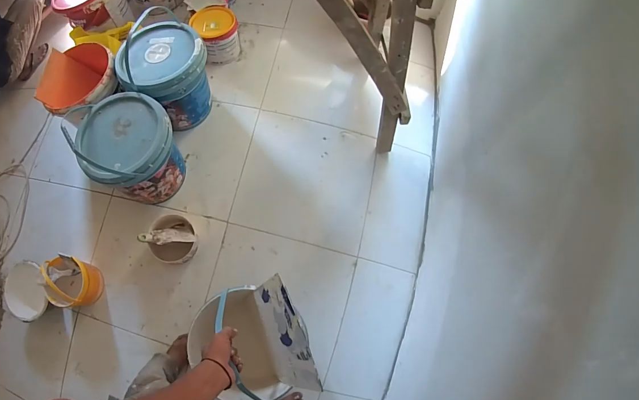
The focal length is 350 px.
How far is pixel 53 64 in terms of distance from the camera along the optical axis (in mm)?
974

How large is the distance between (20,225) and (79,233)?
0.395m

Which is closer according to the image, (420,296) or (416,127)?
(420,296)

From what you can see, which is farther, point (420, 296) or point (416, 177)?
point (416, 177)

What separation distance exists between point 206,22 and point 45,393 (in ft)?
5.964

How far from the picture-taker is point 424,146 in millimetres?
1556

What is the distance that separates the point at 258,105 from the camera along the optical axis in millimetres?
1458

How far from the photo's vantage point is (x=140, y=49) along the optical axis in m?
1.068

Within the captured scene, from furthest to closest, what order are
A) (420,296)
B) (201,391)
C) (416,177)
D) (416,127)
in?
(416,127) > (416,177) > (420,296) > (201,391)

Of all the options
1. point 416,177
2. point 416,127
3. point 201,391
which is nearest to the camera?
point 201,391

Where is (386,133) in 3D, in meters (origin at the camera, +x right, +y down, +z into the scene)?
(0.269, -0.262, 1.333)

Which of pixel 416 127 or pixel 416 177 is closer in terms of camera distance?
pixel 416 177

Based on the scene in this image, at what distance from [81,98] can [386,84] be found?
3.332 feet

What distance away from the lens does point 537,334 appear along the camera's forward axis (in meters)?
0.545

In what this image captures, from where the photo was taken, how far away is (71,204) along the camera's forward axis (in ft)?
4.059

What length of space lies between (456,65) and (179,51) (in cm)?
112.7

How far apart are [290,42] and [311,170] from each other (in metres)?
0.681

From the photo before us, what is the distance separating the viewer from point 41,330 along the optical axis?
3.479 ft

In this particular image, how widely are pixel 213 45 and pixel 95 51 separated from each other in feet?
1.668

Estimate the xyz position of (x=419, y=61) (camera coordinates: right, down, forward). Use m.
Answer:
(0.577, -0.755, 1.755)

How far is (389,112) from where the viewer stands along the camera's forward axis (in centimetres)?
120.5

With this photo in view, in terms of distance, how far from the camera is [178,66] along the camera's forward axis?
104.3 cm

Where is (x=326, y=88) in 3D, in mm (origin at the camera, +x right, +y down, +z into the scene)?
(51, -508, 1551)
